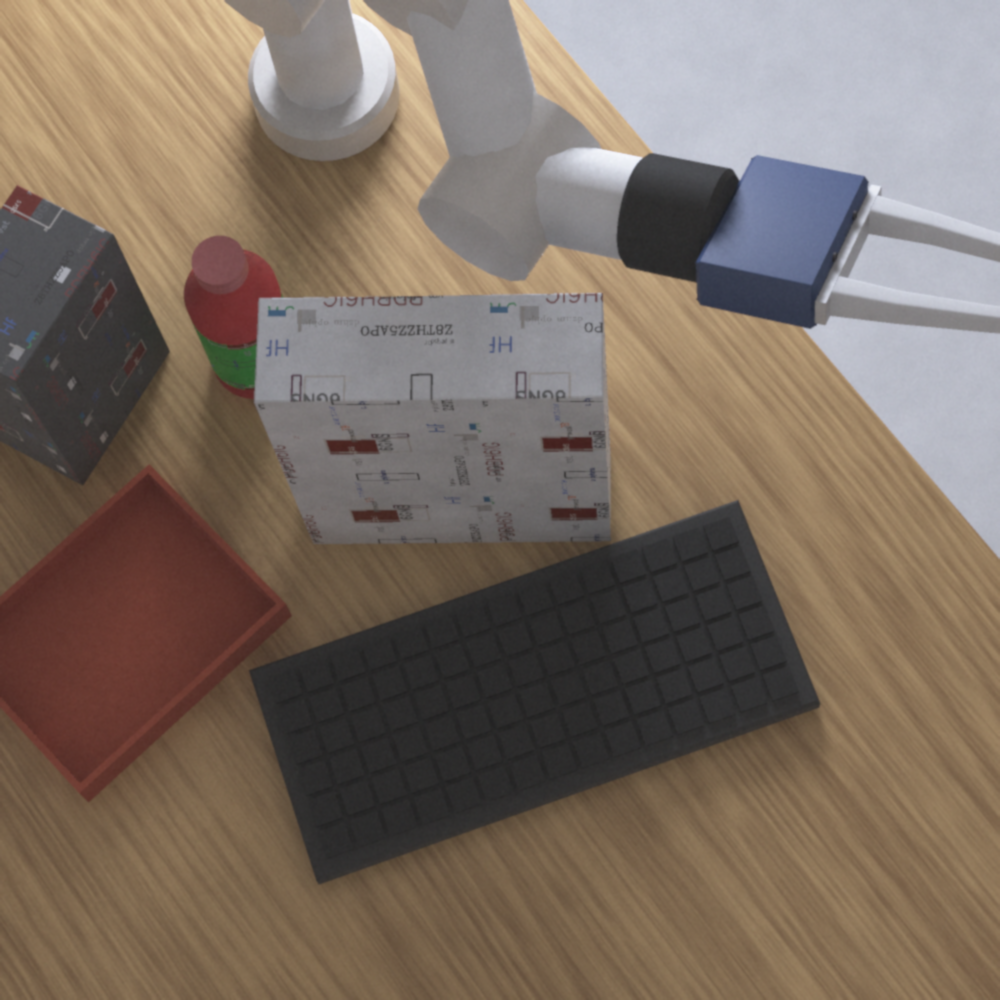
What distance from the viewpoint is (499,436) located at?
50.26 inches

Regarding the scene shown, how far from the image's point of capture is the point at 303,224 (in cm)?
152.0

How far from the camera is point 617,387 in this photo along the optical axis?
4.828ft

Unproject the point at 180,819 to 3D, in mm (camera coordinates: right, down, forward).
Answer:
(-182, 182, 1400)

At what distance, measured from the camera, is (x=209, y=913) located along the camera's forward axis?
4.533ft

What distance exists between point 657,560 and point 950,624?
17.2cm

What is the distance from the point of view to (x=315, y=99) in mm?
1494

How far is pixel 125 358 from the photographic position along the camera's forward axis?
1.44 m

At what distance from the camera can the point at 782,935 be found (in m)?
1.36

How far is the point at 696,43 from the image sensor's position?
102.72 inches

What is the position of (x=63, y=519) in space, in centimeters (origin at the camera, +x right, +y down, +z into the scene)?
(-26.1, 1.2, 146.5)

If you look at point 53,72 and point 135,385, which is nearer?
point 135,385

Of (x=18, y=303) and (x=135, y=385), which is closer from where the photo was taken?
(x=18, y=303)

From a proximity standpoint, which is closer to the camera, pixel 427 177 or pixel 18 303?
pixel 18 303

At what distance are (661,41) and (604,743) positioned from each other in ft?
4.53

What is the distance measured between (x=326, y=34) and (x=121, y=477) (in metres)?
0.29

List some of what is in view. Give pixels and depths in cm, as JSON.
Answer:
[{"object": "tray", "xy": [126, 631], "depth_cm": 143.6}]

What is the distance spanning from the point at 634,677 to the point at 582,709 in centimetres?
3.5
